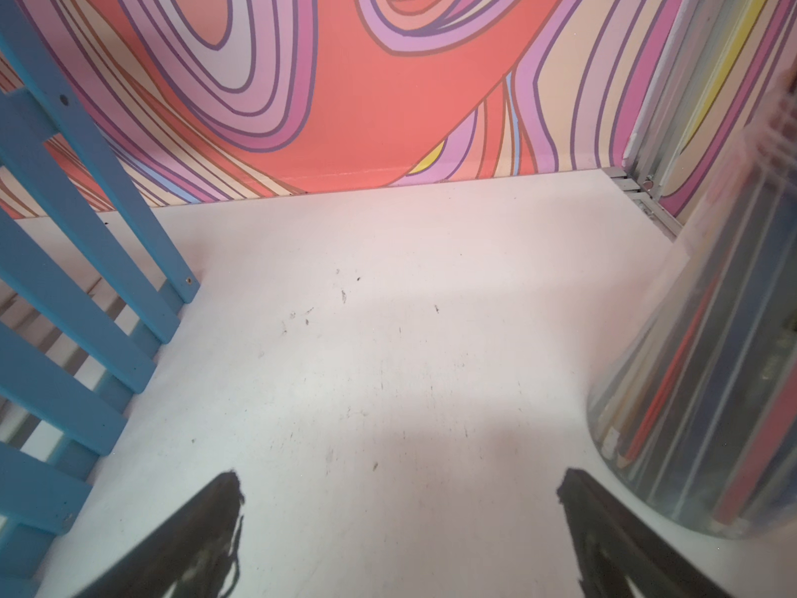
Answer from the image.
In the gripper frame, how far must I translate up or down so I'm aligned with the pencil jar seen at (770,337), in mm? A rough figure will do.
Up by 31 millimeters.
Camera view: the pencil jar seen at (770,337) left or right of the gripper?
Right.
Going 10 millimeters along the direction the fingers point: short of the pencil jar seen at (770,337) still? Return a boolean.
True
